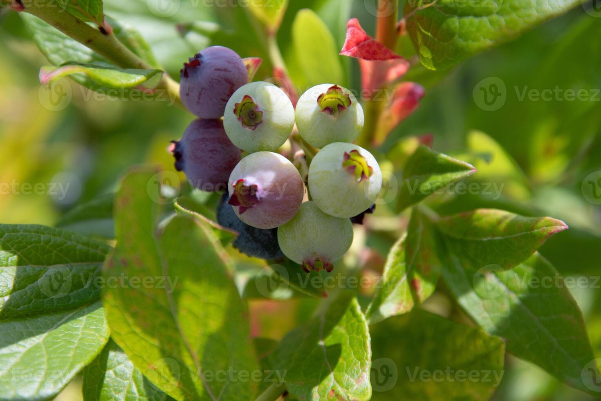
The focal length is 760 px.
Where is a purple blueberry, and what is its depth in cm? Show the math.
Pixel: (205, 155)
Edge pixels: (195, 120), (216, 191)
Apparent size = sqrt((216 - 195)^2 + (191 - 120)^2) = 74 px
Actual size: about 1.3 cm
Distance from the camera = focal length * actual size / apparent size = 760 * 1.3 / 74 = 13.4 cm
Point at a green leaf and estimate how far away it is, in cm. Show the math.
Pixel: (525, 312)
Edge pixels: (449, 255), (597, 393)
Apparent size = sqrt((597 - 449)^2 + (393 - 255)^2) = 202 px
Actual size: about 3.6 cm
Distance from the camera = focal length * actual size / apparent size = 760 * 3.6 / 202 = 13.5 cm
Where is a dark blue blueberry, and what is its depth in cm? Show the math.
Pixel: (249, 234)
Edge pixels: (217, 207), (278, 258)
Apparent size = sqrt((278 - 217)^2 + (258 - 207)^2) = 80 px
Actual size: about 1.3 cm
Distance from the camera = focal length * actual size / apparent size = 760 * 1.3 / 80 = 12.3 cm
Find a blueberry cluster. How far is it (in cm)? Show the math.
Pixel: (271, 171)
Edge pixels: (185, 64), (350, 243)
Apparent size = sqrt((350 - 185)^2 + (243 - 64)^2) = 243 px
Actual size: about 3.9 cm
Distance from the camera = focal length * actual size / apparent size = 760 * 3.9 / 243 = 12.2 cm
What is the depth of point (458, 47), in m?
0.123
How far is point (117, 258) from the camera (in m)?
0.109
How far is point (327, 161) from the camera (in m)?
0.115
